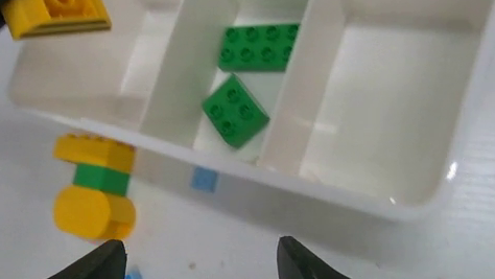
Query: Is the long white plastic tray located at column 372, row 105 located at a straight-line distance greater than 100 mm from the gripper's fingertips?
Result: yes
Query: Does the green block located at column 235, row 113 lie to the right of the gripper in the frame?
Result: yes
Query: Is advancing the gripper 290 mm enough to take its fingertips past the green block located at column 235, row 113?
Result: yes
